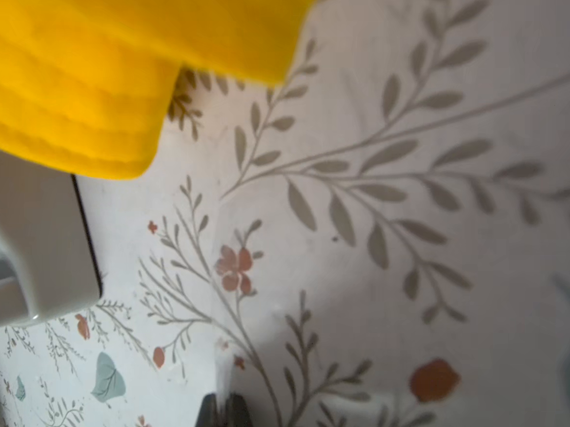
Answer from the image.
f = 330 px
The distance between the lens and point 238,423 is 8 centimeters.
Point 241,160 lies at roughly 8 centimeters from the camera.
Of point 427,318 and point 210,290, the one with the larger depth is point 210,290.
Measured point to point, point 355,301 and point 241,160 are 4 centimeters apart.
The camera is separated from point 272,256 by 8 centimeters.
The distance separating point 182,369 and point 272,256 is roughly 6 centimeters.
The camera's distance to point 355,301 comes out to 7 centimeters.
Point 182,369 lies at roughly 10 centimeters from the camera.
